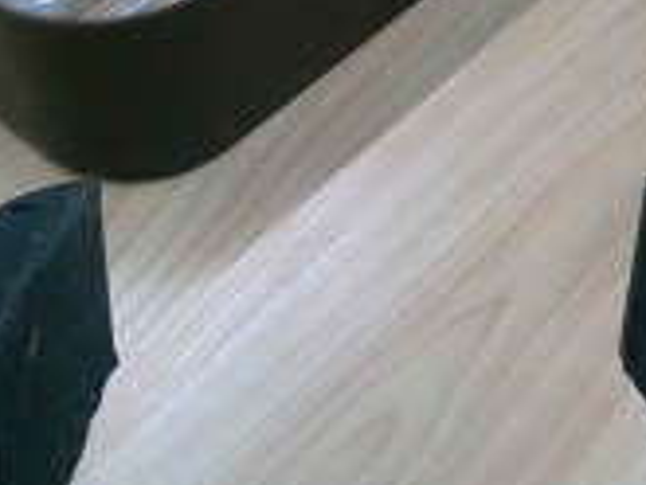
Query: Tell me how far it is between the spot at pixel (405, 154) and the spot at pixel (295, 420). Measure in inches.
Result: About 3.9 inches
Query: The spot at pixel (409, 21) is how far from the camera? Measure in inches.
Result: About 12.4 inches
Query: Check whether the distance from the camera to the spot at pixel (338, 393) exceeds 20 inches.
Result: No
